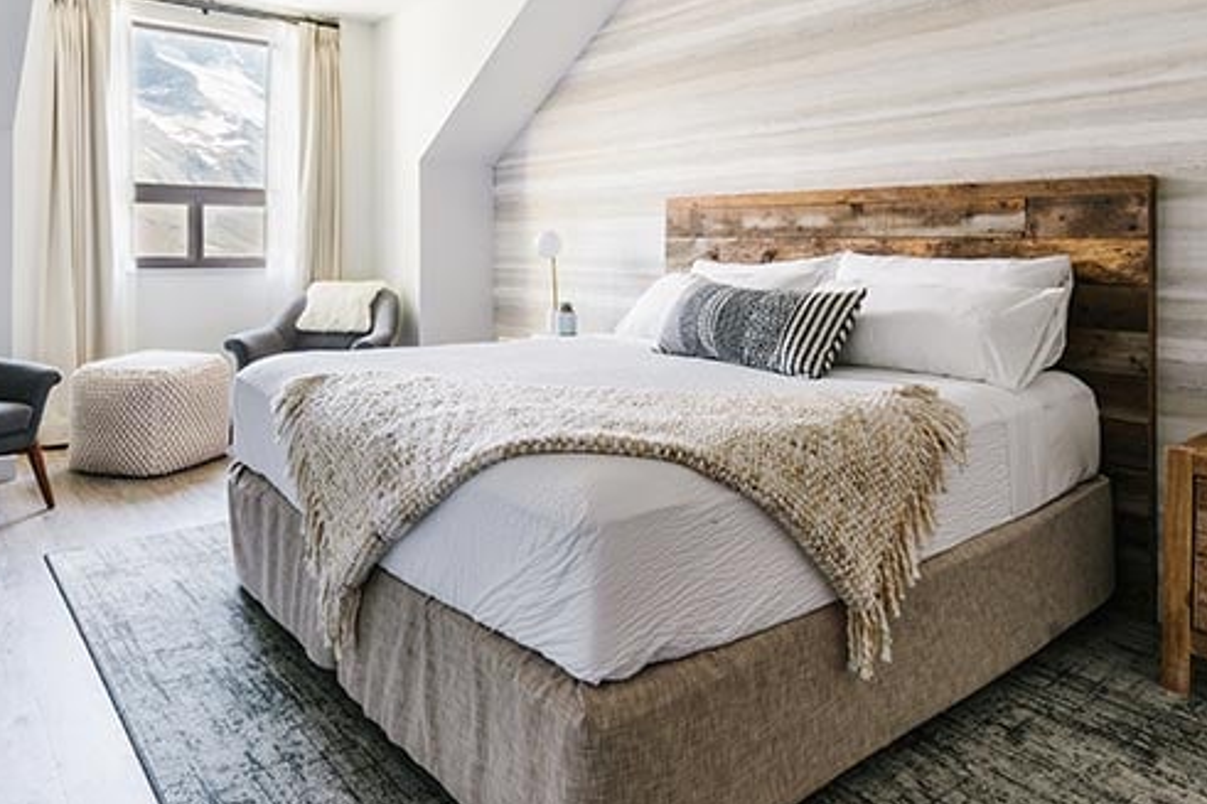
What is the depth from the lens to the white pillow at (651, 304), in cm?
370.1
